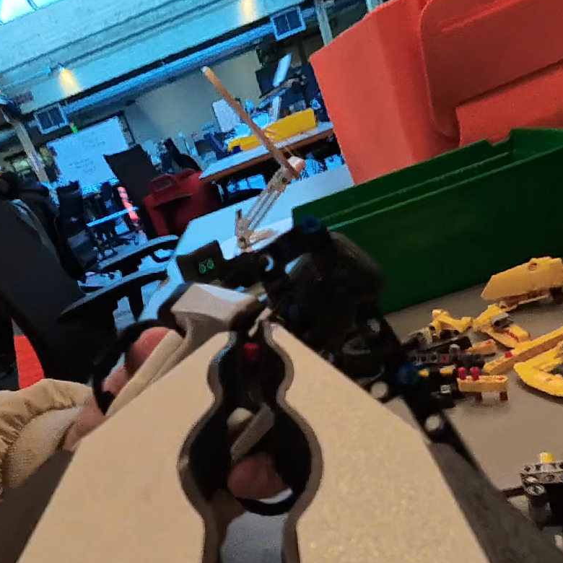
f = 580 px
Input: 20 centimetres: is the spot at (317, 424) farther than that from the camera?
Output: no
Input: From where the camera stands, is the spot at (442, 79) or the green bin at (463, 198) closer?
Output: green bin at (463, 198)
Input: distance camera the orange tote at (486, 41)
[cm] Number only.
Output: 74.5
Input: How far off is the spot at (60, 336) from whoever took this picture? [cm] Number only.
Output: 126.0
Input: Between the spot at (332, 391) and the spot at (500, 105), which is nearer the lens?
Output: spot at (332, 391)
